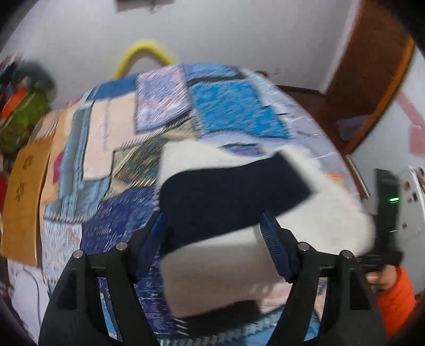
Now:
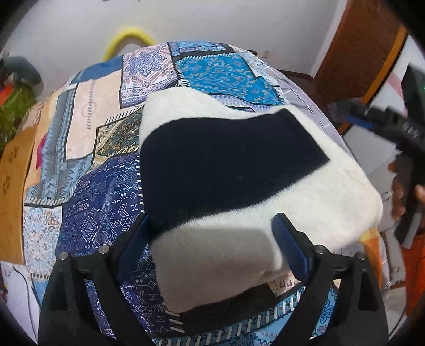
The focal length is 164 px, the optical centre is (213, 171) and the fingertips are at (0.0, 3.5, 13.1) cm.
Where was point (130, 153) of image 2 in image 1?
[146, 187]
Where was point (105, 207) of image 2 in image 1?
[126, 234]
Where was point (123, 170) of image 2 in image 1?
[142, 205]
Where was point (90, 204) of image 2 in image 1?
[112, 230]
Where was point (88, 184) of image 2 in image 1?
[110, 212]
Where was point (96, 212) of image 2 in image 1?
[118, 237]
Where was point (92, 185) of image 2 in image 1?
[114, 213]
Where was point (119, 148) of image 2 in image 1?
[136, 179]
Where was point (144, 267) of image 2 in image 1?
[159, 284]
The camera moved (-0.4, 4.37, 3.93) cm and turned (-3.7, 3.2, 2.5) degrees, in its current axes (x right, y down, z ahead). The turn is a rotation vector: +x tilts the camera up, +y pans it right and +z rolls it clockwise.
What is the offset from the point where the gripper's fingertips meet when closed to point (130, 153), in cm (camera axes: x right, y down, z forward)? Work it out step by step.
Match in image 1: (146, 187)
Lens distortion: too large to triangulate
Depth ≈ 23.0 cm
Right of the camera ≈ -12.9 cm
Down from the camera ≈ -2.9 cm
From the fingertips = (right, down, depth) - fingertips = (-12.9, -2.9, 23.0) - (0.0, 3.5, 13.1) = (-12.9, -6.4, 9.9) cm
Would closing now pinch that exact spot? no
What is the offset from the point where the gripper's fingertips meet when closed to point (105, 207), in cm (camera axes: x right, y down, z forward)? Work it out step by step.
Match in image 1: (126, 234)
Lens distortion: too large to triangulate
Depth ≈ 17.4 cm
Right of the camera ≈ -13.9 cm
Down from the camera ≈ 4.6 cm
From the fingertips = (right, down, depth) - fingertips = (-13.9, 4.6, 17.4) - (0.0, 3.5, 13.1) = (-13.9, 1.1, 4.3) cm
Would closing now pinch that exact spot? no
